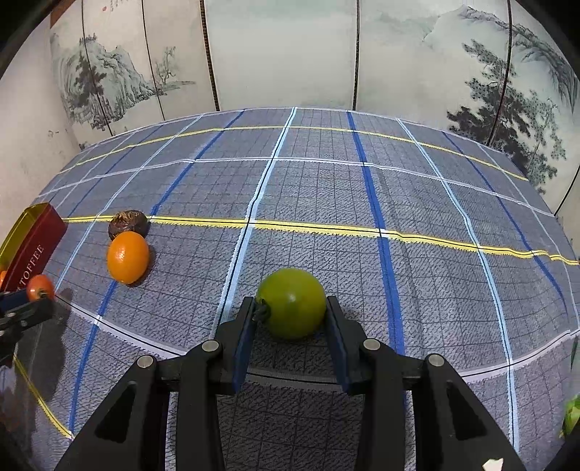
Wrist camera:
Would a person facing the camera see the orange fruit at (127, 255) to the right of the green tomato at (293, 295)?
yes
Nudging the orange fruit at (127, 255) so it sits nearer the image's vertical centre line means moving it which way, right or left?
right
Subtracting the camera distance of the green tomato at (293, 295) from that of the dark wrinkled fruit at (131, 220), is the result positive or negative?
positive
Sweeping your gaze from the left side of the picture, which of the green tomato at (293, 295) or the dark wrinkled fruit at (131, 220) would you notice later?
the green tomato
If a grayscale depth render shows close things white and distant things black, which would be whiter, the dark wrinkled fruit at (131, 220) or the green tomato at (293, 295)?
the green tomato
